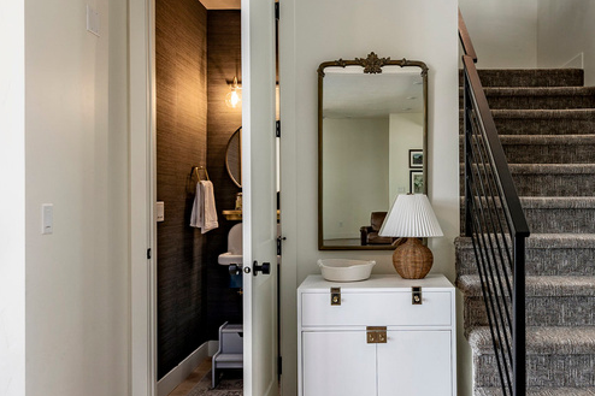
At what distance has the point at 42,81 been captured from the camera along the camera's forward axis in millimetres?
2486

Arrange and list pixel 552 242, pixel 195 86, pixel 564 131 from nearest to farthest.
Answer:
pixel 552 242 < pixel 564 131 < pixel 195 86

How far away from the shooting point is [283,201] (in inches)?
129

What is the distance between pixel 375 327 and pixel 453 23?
1549 millimetres

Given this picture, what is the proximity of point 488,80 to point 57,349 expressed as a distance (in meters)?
3.03

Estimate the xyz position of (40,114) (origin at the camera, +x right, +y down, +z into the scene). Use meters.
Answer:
(-0.92, -0.30, 2.47)

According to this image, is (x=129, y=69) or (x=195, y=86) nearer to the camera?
(x=129, y=69)

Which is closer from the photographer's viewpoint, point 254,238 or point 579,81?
point 254,238

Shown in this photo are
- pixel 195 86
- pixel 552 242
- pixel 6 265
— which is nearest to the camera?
pixel 6 265

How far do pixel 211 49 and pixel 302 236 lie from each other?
2.16m

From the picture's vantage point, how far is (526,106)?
4.05 m

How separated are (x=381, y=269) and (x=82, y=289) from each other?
4.51ft

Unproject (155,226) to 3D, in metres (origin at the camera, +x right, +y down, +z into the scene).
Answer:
(-0.73, 0.15, 3.55)

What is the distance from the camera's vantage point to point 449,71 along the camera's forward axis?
3177 millimetres

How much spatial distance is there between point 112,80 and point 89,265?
2.92ft

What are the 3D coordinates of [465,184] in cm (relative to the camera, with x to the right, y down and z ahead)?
(83, -7, 318)

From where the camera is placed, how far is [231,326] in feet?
13.4

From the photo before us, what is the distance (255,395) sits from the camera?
2604 mm

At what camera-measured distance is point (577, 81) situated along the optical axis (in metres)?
4.27

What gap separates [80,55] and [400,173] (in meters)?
1.53

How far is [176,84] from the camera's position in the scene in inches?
162

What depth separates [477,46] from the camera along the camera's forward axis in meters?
5.48

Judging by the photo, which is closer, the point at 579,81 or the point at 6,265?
the point at 6,265
